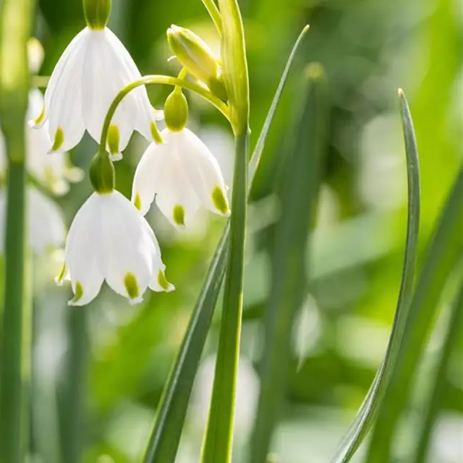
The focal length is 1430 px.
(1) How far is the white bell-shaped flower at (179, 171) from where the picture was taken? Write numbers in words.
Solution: Nine inches
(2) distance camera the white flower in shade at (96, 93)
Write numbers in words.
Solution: Nine inches
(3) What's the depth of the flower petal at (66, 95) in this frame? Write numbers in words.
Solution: Nine inches
